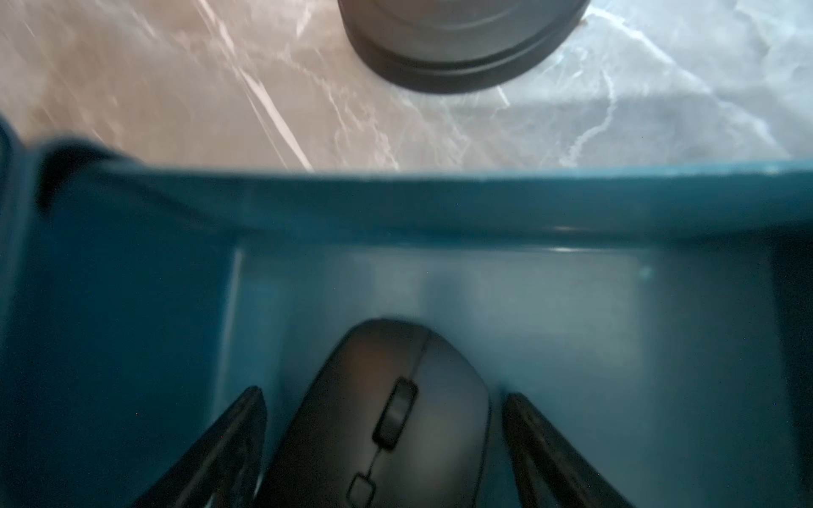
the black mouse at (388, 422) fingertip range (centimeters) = 1.6
